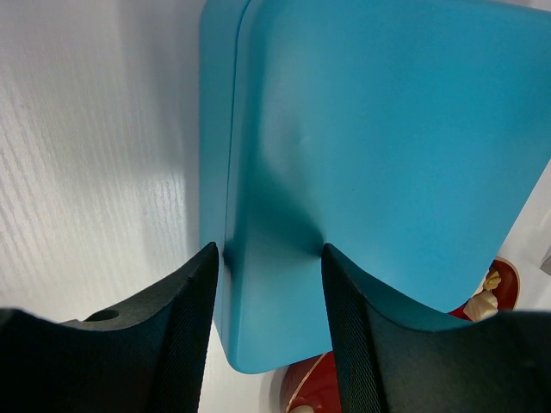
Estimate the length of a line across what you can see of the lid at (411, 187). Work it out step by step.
True size: about 18.7 cm
Edges: (200, 187), (534, 187)
Size in pixels = 534 - 200 = 334 px
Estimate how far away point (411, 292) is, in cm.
19.6
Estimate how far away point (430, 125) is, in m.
0.134
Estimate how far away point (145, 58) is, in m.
0.141
